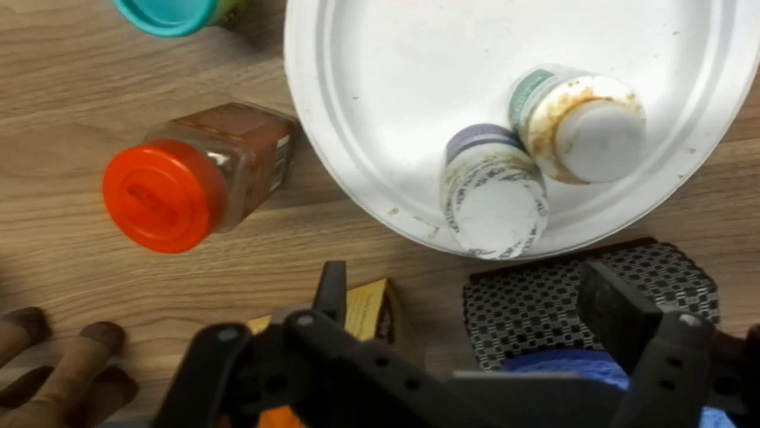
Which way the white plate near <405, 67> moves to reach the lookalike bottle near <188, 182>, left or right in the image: left.
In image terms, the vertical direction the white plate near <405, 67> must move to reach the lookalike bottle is down.
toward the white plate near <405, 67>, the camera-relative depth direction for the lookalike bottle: farther
